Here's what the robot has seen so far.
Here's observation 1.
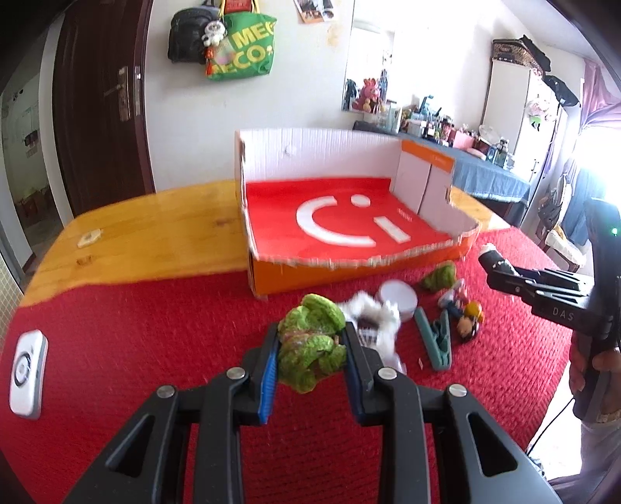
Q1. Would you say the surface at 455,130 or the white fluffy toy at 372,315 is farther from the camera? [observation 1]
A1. The surface at 455,130

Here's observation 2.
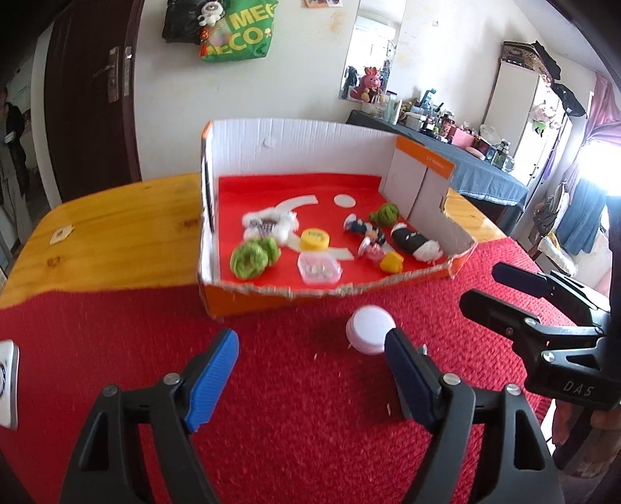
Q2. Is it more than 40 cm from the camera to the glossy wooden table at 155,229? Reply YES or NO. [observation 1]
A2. NO

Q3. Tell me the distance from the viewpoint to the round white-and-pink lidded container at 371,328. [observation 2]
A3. Roughly 17.8 cm

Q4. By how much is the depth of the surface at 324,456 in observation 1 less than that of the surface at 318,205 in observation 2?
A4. 20.7 cm

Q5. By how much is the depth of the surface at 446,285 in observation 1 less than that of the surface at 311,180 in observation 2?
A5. 12.7 cm

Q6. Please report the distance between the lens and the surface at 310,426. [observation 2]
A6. Roughly 13.0 cm

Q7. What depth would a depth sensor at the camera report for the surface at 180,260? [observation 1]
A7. Roughly 24.0 cm

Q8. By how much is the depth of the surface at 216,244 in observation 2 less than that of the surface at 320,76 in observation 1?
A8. 78.3 cm

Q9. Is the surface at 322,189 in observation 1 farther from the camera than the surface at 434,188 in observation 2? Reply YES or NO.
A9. YES

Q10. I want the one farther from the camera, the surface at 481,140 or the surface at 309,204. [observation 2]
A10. The surface at 481,140

